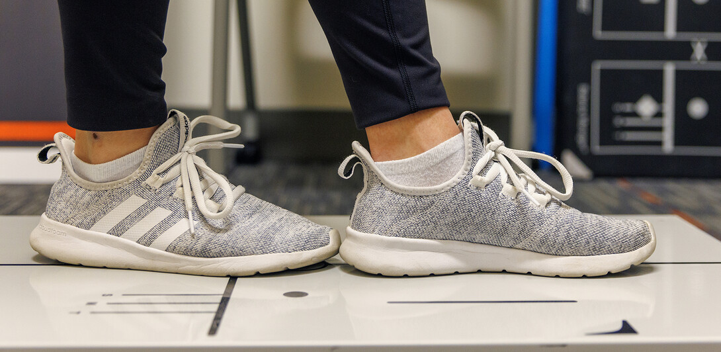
> how wide the shoelace bow at x=194, y=173 is? In metres, please. Digits only.
0.078
> I'd like the real length of the shoe collar at x=145, y=163, please. In metres, please. Digits only.
0.132
> What would the sneaker's rubber sole at x=474, y=258 measure tip to tip? In metres, please. Digits only.
0.255
> If you measured the gray knit sneaker at x=483, y=220 with a tape, what would you get along its longest side? In metres, please. Digits only.
0.252
> Set the gripper width for the shoe collar at x=145, y=163: how wide is it? In metres, please. Digits only.
0.067
